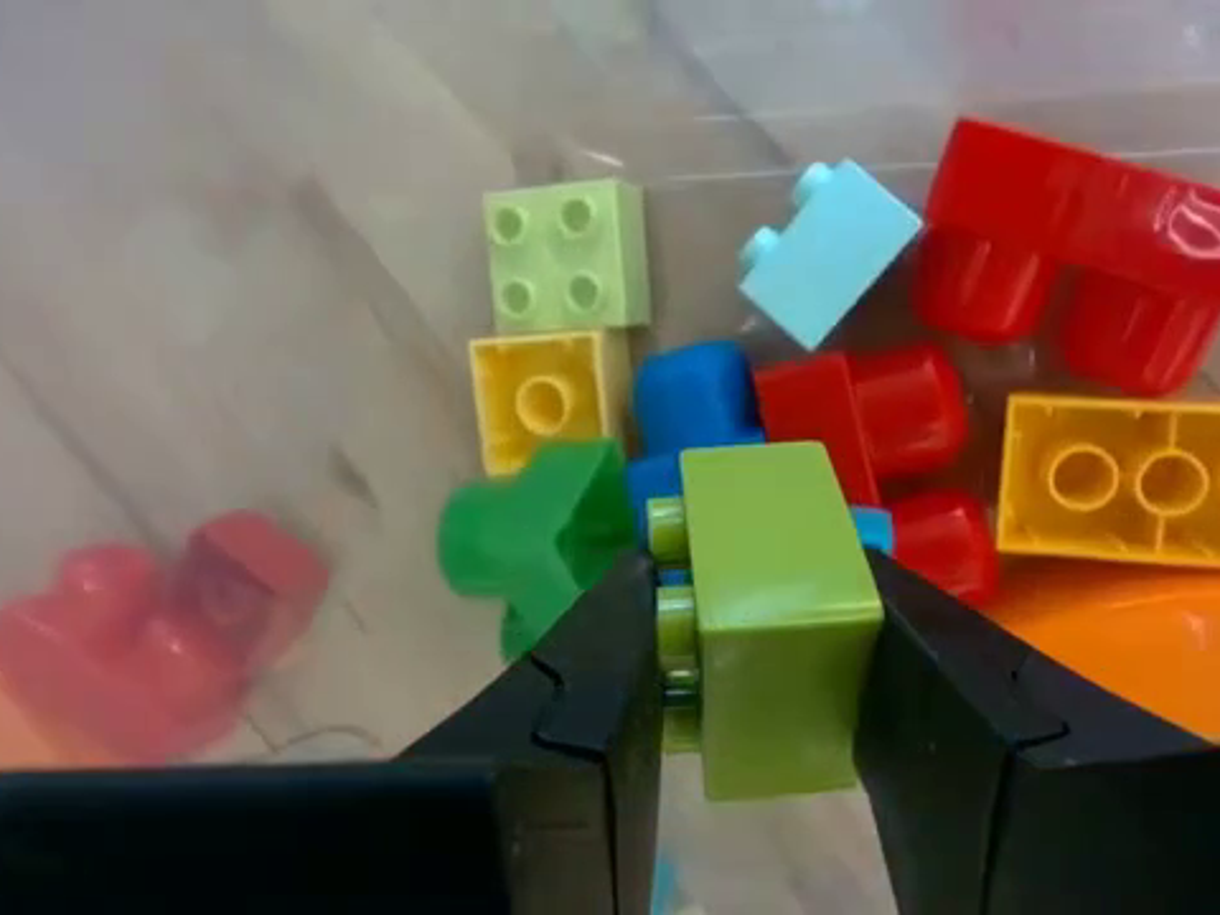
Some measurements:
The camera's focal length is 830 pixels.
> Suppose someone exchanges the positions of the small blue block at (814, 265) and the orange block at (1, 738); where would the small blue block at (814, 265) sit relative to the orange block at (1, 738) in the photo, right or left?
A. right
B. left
B.
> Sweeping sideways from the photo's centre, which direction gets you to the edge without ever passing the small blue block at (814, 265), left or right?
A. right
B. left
B.
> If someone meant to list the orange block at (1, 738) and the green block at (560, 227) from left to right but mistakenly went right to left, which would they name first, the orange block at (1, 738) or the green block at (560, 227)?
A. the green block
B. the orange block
A.
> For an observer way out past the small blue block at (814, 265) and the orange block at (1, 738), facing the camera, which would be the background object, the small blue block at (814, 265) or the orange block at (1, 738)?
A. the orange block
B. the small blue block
B.
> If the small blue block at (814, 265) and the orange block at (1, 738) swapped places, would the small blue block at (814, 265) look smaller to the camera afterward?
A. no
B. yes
B.
